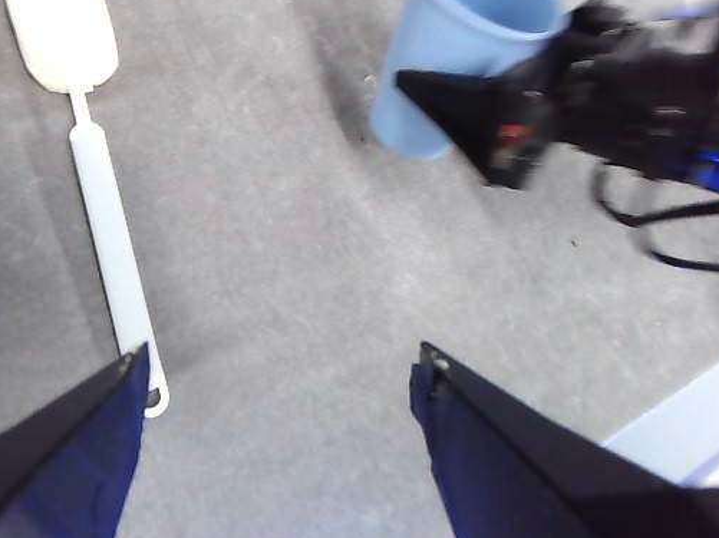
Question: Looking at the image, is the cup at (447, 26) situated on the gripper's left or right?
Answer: right

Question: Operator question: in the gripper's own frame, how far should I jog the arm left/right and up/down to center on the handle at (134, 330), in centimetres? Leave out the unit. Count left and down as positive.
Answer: [7.8, 9.5]

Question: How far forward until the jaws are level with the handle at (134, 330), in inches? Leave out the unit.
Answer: 7.4

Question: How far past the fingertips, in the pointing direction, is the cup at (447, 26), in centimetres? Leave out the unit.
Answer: 24.4

